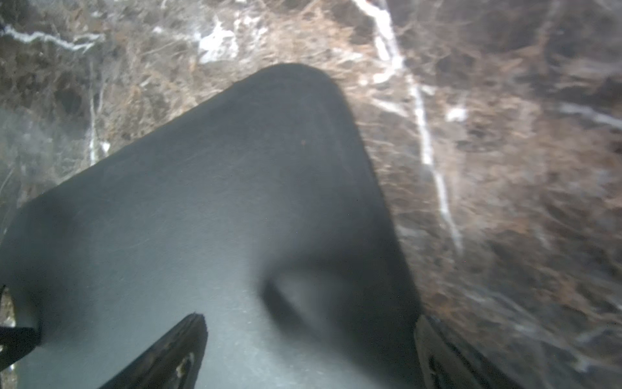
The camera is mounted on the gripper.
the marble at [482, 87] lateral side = right
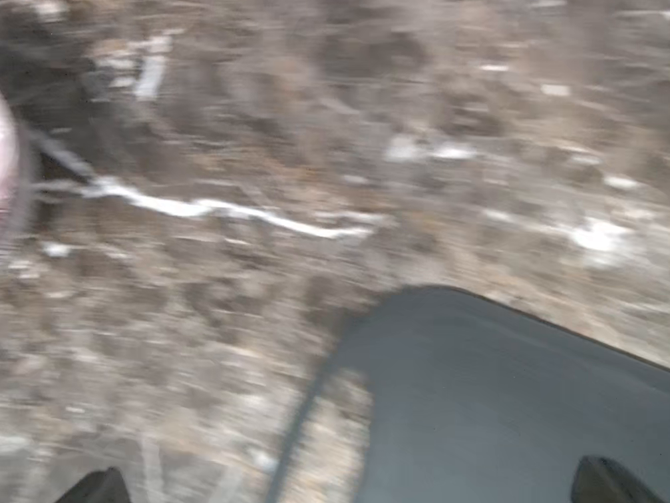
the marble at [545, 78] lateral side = right
